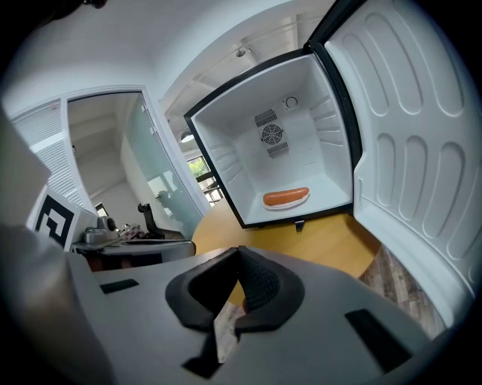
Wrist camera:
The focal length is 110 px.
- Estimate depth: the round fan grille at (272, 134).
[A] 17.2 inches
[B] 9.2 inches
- A
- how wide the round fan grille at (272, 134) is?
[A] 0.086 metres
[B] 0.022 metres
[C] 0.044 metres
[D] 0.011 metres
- A
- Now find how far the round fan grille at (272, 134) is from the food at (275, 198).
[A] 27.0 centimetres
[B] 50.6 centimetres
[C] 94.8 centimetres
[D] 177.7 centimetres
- A
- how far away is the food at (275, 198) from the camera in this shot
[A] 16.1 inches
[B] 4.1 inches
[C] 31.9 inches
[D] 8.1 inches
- A
